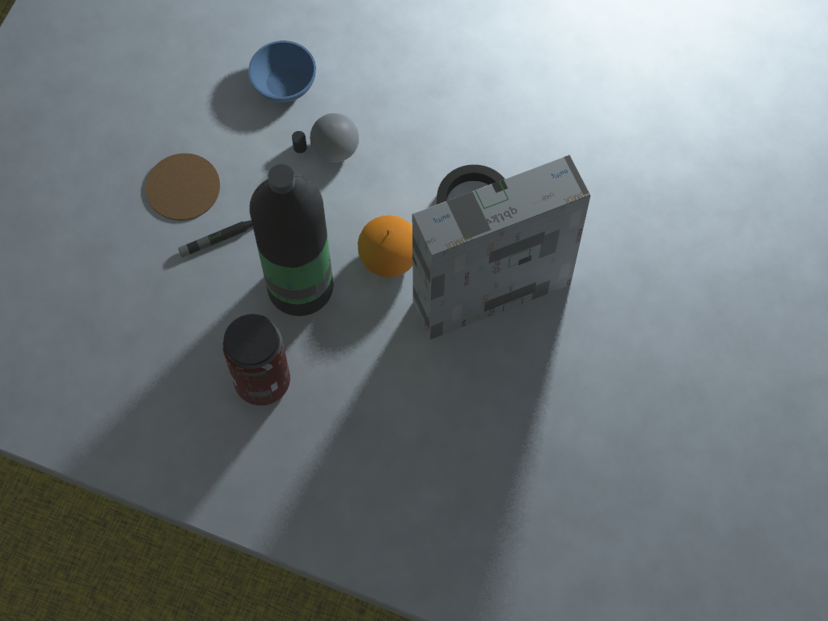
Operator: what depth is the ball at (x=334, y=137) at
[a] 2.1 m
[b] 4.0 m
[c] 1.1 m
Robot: [a]
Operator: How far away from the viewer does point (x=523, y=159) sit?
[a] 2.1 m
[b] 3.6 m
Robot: [a]
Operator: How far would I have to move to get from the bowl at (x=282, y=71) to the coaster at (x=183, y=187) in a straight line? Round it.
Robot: 0.2 m
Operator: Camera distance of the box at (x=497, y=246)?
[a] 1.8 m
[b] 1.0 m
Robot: [a]
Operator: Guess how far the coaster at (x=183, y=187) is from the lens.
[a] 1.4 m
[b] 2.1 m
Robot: [b]
